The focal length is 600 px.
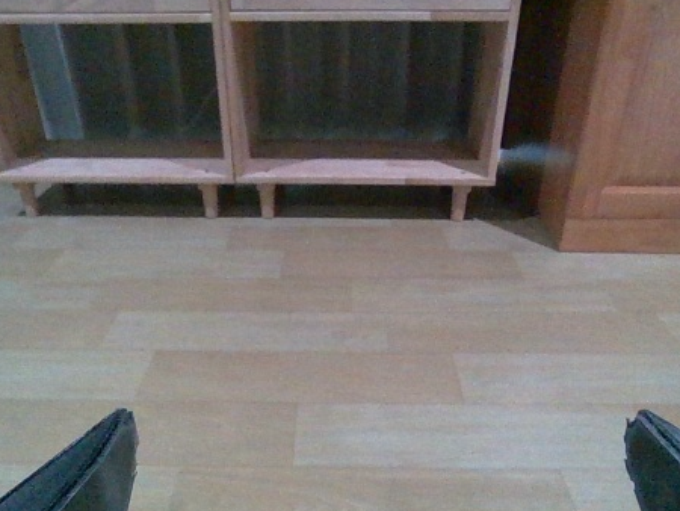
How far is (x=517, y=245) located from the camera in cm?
130.0

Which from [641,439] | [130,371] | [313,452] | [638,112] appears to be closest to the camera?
[641,439]

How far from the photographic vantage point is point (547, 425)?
83.9cm

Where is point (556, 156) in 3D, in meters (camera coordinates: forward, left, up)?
(1.316, -0.465, 0.211)

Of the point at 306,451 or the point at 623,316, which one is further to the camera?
the point at 623,316

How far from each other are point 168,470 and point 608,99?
1005 mm

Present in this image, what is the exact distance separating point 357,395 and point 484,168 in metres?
0.745

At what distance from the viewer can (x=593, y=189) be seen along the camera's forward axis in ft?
4.077

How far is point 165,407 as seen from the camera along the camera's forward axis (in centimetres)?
85.9

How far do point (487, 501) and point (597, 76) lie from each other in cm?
80.9

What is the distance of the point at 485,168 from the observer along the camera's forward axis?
141.6cm

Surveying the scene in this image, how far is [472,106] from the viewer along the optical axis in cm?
151.9

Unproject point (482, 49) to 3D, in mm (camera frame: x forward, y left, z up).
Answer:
(1417, -327, 472)

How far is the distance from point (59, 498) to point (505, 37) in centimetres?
133.6

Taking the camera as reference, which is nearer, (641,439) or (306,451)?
(641,439)

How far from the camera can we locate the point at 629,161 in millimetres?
1214

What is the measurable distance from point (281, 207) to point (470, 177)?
0.450 m

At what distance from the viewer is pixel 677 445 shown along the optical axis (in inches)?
3.43

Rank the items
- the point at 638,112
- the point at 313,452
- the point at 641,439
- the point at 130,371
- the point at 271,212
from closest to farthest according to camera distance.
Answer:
the point at 641,439 < the point at 313,452 < the point at 130,371 < the point at 638,112 < the point at 271,212

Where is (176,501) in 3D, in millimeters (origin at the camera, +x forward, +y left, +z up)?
(713, 201, -301)

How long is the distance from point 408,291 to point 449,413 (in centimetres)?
32.7

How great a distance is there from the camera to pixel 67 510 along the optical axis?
0.075 m
